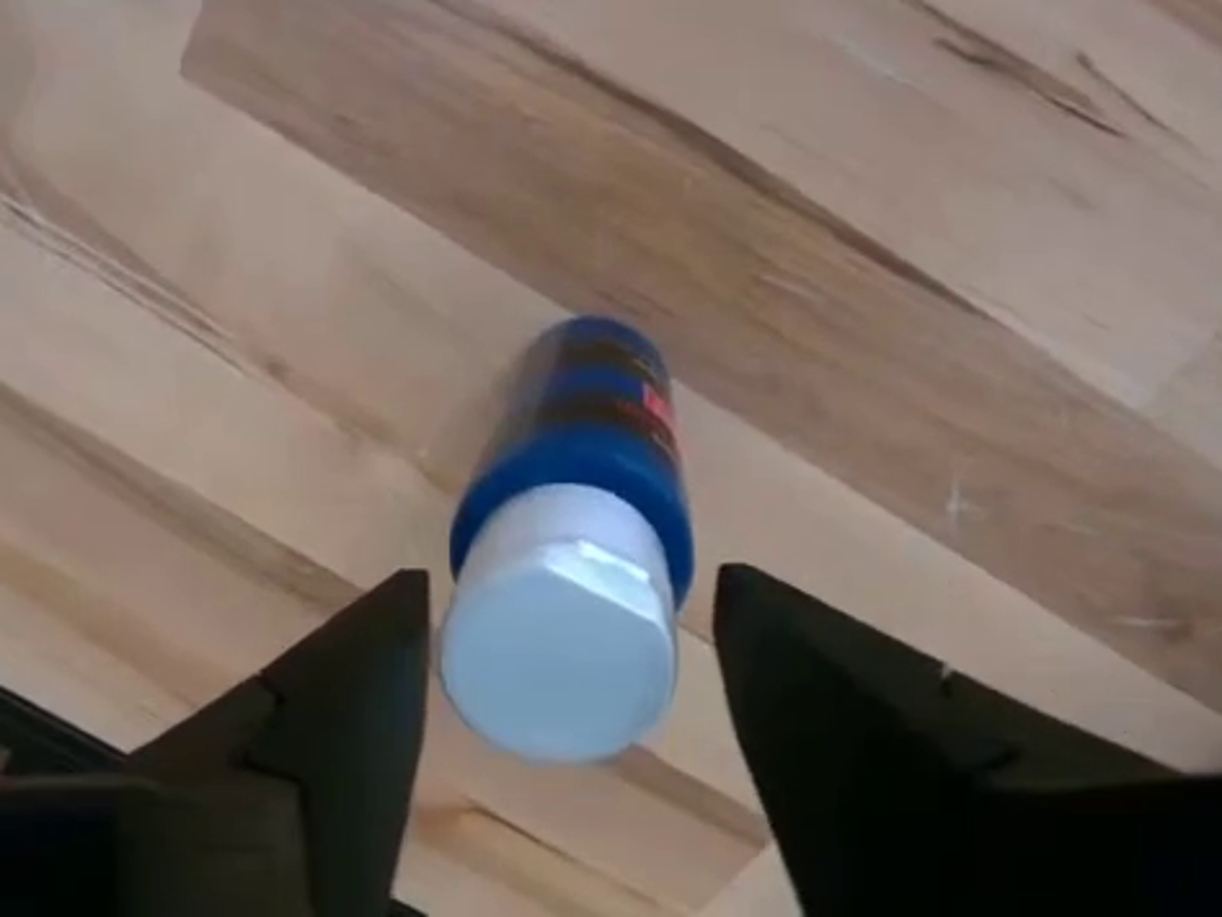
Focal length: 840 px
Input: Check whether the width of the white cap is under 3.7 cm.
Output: yes
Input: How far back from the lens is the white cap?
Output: Looking through the camera, the white cap is about 9 cm away.
